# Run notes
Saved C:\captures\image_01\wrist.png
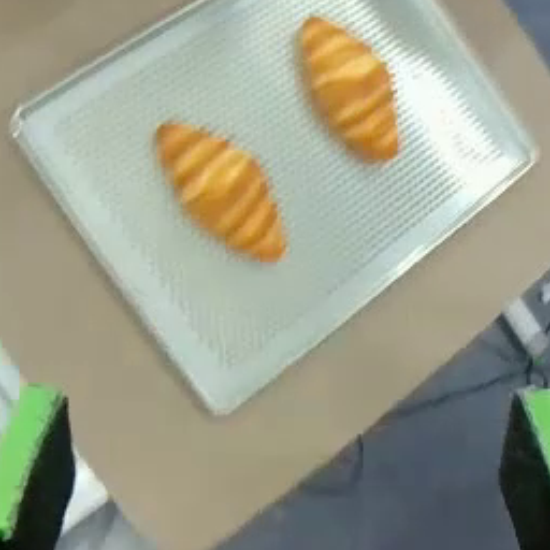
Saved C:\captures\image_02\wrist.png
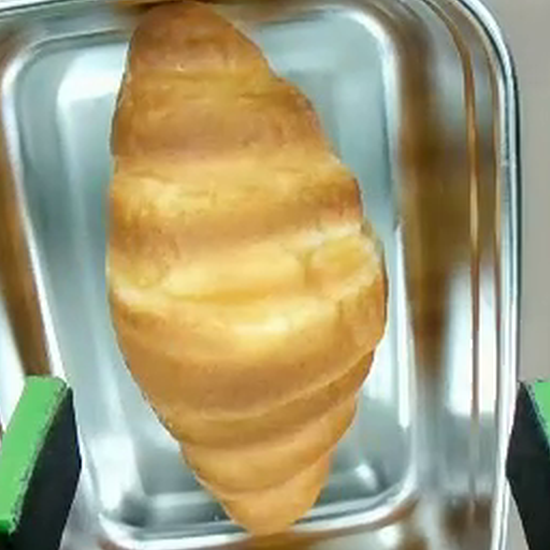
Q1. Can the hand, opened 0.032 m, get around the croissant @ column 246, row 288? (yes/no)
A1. no

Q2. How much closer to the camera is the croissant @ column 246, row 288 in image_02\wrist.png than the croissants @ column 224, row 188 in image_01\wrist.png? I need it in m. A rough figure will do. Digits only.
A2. 0.45

